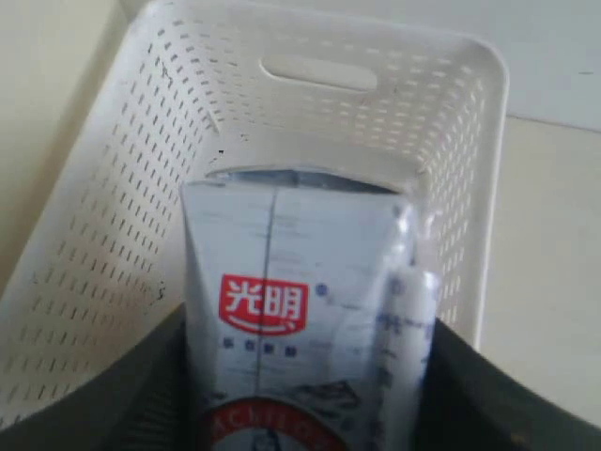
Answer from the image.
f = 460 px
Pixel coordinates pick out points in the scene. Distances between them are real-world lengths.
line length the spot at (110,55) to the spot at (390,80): 122mm.
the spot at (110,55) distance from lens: 204mm.
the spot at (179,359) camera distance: 92mm.
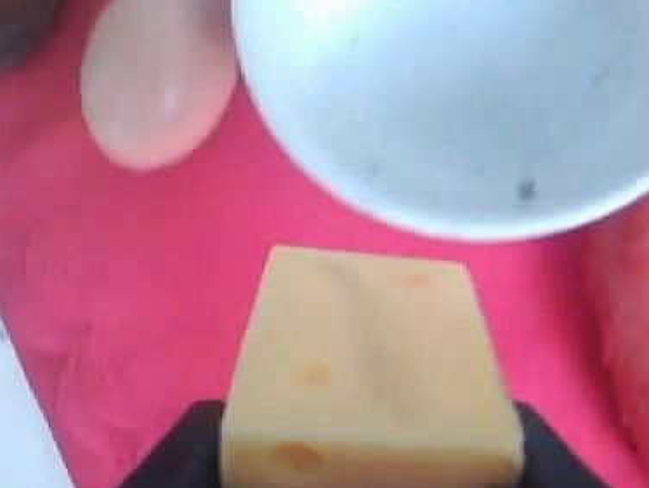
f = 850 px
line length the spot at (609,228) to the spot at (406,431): 143mm.
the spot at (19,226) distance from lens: 273mm.
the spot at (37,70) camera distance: 281mm.
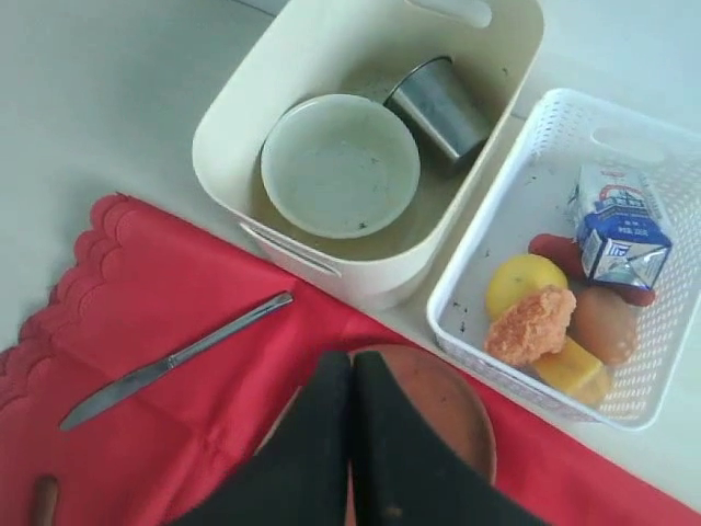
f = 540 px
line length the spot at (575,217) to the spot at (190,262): 318mm.
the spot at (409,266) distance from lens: 349mm.
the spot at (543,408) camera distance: 391mm.
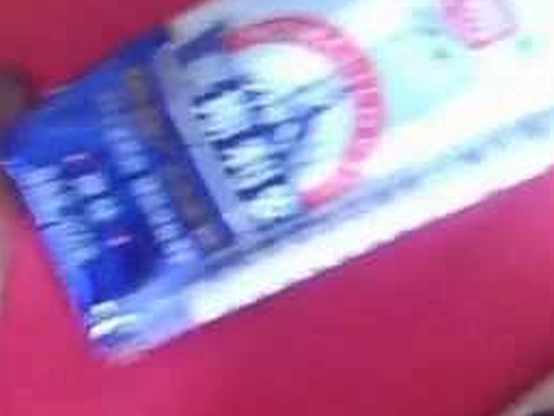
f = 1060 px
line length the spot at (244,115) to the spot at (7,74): 72mm.
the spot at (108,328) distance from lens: 181mm.
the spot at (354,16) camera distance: 174mm.
